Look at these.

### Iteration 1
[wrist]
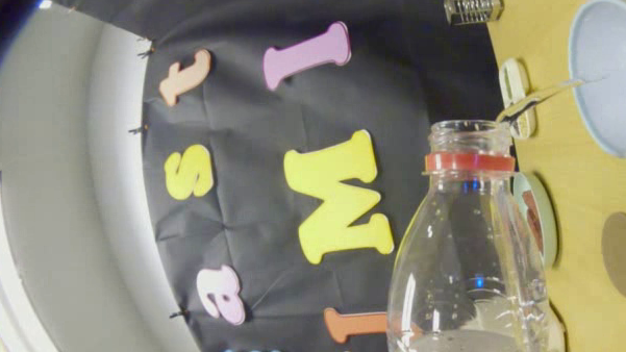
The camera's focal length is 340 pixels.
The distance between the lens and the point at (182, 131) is 129.4 cm.

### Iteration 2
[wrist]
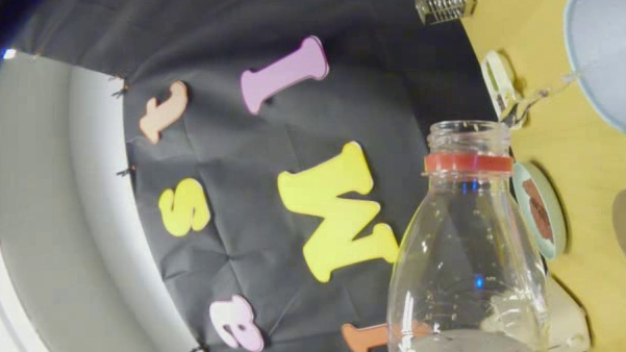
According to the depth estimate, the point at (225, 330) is 122.3 cm from the camera.
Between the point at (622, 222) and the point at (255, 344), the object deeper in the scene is the point at (255, 344).

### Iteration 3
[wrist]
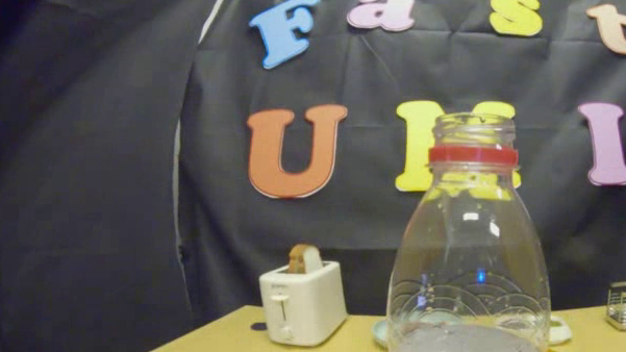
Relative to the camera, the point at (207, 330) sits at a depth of 74.3 cm.
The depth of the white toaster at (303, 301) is 63.2 cm.

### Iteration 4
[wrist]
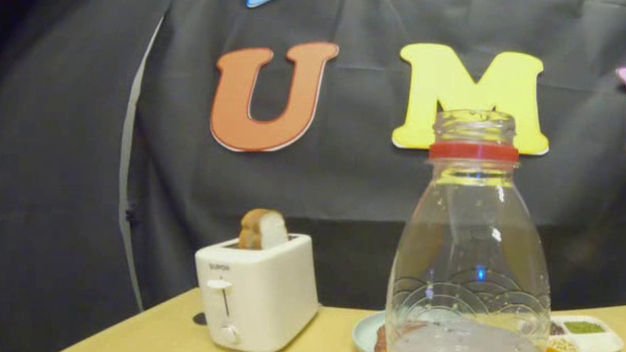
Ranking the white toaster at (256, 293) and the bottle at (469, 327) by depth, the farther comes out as the white toaster.
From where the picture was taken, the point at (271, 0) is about 88.3 cm away.
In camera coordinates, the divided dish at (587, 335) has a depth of 33.5 cm.

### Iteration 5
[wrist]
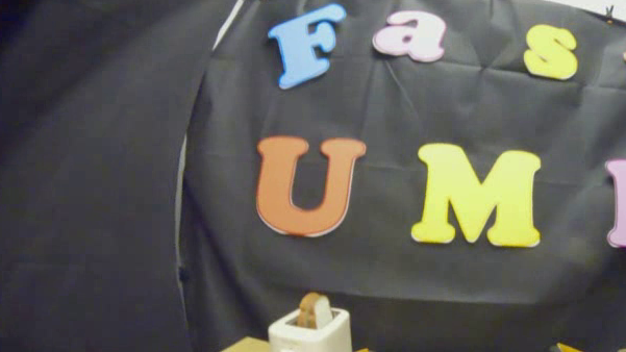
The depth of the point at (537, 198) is 77.0 cm.
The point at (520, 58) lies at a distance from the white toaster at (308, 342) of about 109.6 cm.
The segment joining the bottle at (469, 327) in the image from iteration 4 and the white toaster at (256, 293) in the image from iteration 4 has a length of 39.3 cm.
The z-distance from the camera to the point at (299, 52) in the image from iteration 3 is 114.5 cm.
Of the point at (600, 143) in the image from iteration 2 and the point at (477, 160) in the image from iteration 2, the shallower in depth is the point at (477, 160) in the image from iteration 2.
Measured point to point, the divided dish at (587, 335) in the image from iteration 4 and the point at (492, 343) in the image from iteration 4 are 48.9 cm apart.
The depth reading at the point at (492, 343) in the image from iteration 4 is 7.6 cm.
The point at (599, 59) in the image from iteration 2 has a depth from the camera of 12.2 cm.
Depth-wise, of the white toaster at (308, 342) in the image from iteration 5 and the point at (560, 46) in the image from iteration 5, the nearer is the white toaster at (308, 342) in the image from iteration 5.
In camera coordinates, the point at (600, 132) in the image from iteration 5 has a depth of 76.1 cm.
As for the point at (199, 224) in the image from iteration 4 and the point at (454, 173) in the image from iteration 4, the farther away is the point at (199, 224) in the image from iteration 4.
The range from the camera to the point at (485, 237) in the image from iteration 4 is 8.5 cm.
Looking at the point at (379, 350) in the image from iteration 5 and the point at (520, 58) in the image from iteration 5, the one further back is the point at (520, 58) in the image from iteration 5.
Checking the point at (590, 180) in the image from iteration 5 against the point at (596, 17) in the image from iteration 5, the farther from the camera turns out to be the point at (596, 17) in the image from iteration 5.
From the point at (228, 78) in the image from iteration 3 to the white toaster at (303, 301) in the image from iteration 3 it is 91.7 cm.
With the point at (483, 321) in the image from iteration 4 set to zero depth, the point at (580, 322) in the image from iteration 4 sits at 30.9 cm.
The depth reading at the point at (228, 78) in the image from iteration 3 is 118.1 cm.
